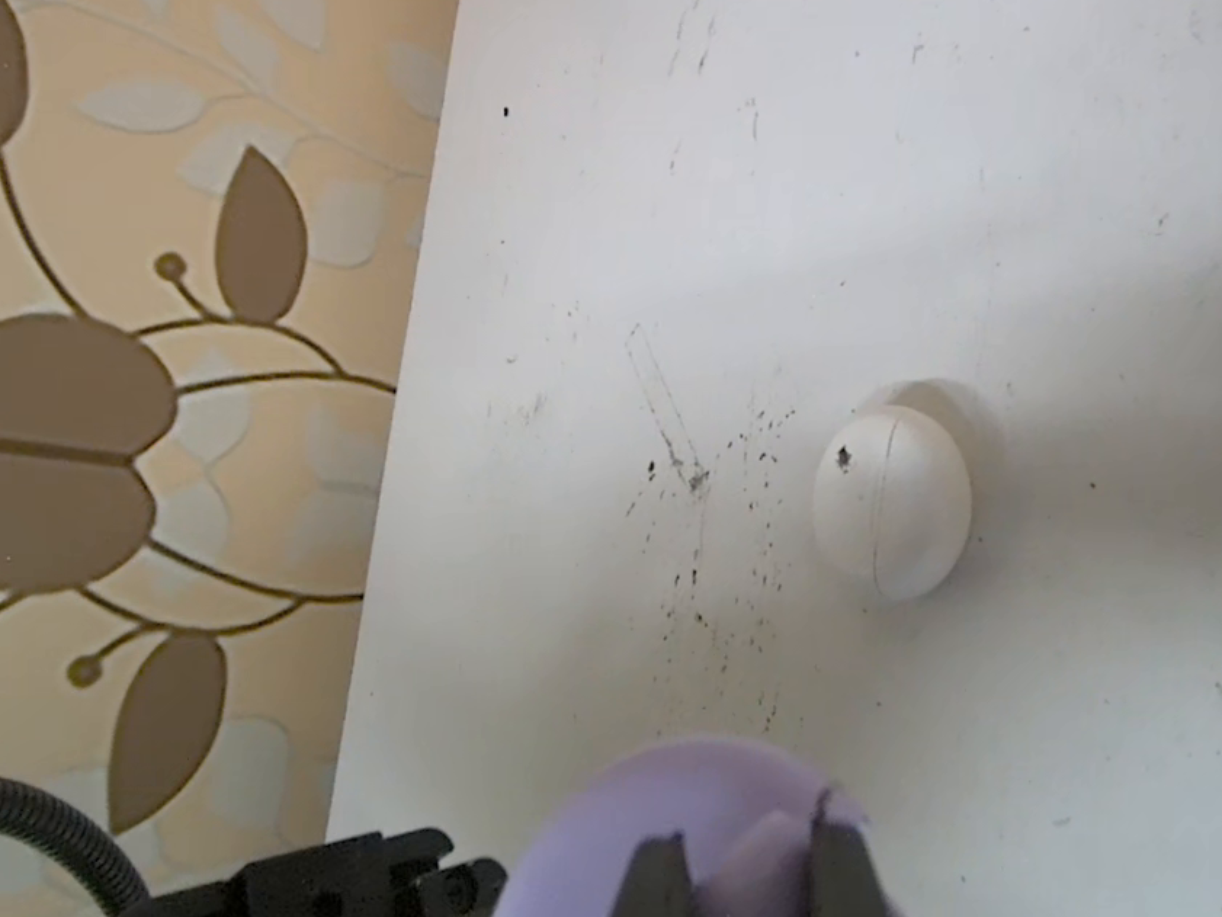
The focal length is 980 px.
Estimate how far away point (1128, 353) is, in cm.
23.4
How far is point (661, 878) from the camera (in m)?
0.08
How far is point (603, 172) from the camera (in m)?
0.47
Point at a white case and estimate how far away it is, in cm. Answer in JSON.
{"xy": [892, 500], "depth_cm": 25.7}
